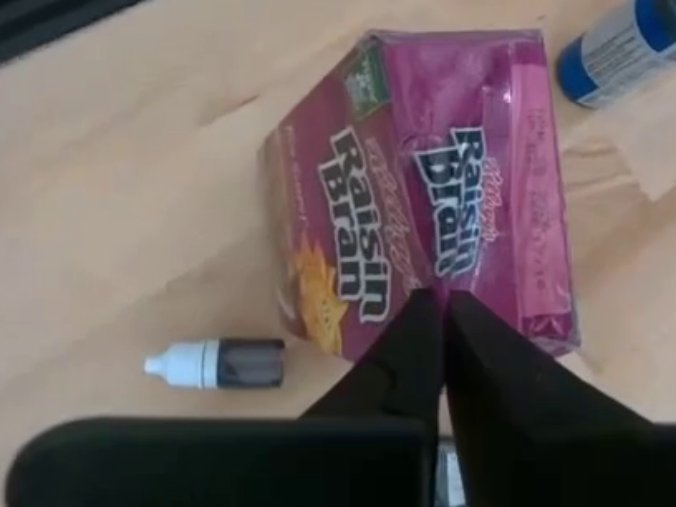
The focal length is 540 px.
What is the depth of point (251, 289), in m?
0.214
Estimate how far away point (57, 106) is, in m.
0.206
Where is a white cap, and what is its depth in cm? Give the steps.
Position in the image: (184, 363)
Opposite edges: (144, 364), (216, 364)
Apparent size = 216 - 144 = 72 px
Actual size ≈ 2.6 cm
Distance from the camera = focal length · actual size / apparent size = 540 · 2.6 / 72 = 19.5 cm
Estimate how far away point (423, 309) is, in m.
0.094
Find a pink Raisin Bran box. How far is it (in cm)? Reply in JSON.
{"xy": [428, 181], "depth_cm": 10.9}
